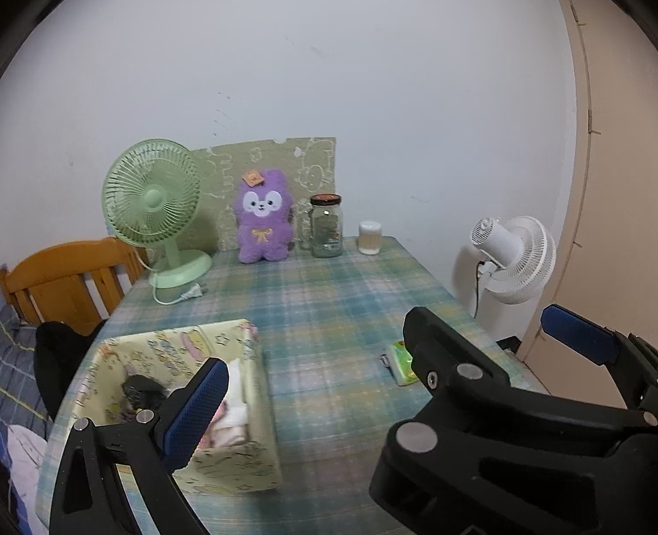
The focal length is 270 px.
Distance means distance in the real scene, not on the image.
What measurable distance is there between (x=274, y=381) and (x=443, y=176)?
2.341 feet

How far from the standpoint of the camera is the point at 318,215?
1.942 feet

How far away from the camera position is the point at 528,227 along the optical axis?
63.7 cm

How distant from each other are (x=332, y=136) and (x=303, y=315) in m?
0.455

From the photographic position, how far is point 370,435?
0.239 metres

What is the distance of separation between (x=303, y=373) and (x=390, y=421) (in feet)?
0.419

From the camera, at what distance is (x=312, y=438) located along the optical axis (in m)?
0.239

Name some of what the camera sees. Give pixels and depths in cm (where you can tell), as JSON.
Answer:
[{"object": "purple plush bunny", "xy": [263, 218], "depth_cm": 58.2}, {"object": "pale yellow cartoon-print box", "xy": [243, 419]}, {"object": "green desk fan", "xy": [155, 212], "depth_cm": 41.6}, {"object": "small white container", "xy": [369, 238], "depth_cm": 62.9}, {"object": "glass jar", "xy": [327, 227]}, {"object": "wooden chair", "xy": [71, 281]}]

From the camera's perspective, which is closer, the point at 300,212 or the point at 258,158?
the point at 258,158

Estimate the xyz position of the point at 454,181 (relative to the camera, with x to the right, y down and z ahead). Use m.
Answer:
(0.383, -0.270, 0.726)

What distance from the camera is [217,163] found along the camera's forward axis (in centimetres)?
59.3

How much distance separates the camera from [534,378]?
100.1cm

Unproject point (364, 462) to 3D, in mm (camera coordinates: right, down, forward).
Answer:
(34, 193, 210)

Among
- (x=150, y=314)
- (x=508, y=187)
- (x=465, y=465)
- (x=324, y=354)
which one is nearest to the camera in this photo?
(x=465, y=465)

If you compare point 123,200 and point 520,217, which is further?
point 520,217

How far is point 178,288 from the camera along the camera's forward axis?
0.517m

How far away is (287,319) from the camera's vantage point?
425 mm

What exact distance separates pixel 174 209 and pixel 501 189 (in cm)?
97.0
